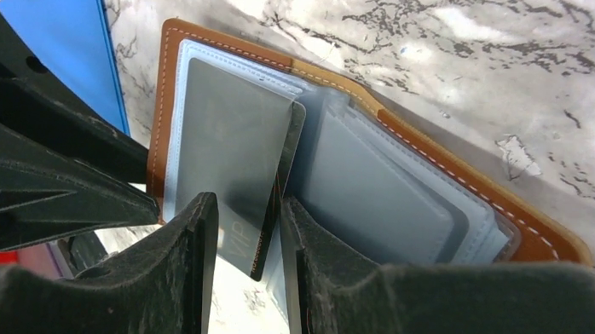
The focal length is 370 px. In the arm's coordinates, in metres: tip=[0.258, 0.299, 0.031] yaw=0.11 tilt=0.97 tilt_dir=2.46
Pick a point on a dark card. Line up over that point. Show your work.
Dark card: at (238, 143)
Going straight down, the gripper lands at: (247, 200)
Error right in the picture ≈ -0.002 m
Error up in the picture ≈ 0.023 m
Picture right, in the arm's axes = (cos(yaw), sin(yaw)) = (cos(0.11), sin(0.11)) = (0.994, 0.110)
Picture up, in the arm's axes = (-sin(yaw), cos(yaw)) = (-0.110, 0.994)
Move = error right × picture right + error up × picture up = -0.002 × (0.994, 0.110) + 0.023 × (-0.110, 0.994) = (-0.005, 0.023) m
Target = tip + move = (0.258, 0.299) + (-0.005, 0.023) = (0.253, 0.322) m
Distance to move = √((-0.005)² + 0.023²) = 0.024 m
Lined up before moving (within 0.02 m)? 0.024 ≥ 0.02, so no
